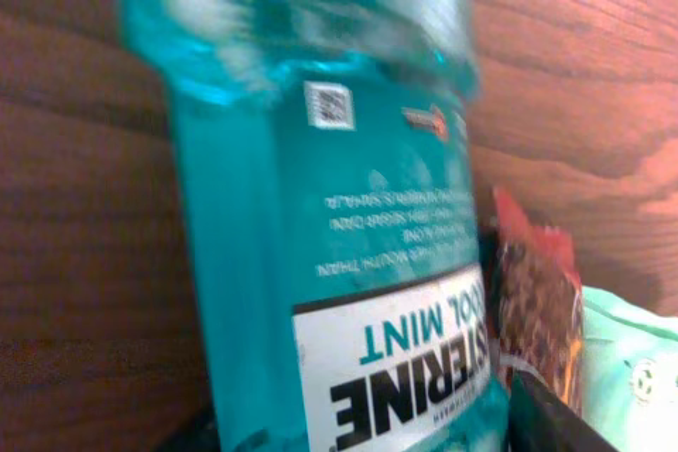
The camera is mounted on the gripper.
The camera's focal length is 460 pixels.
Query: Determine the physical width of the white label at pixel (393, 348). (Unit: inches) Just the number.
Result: 0.9
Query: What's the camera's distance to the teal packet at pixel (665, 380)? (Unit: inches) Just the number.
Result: 5.6
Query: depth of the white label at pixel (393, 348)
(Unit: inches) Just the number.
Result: 2.6
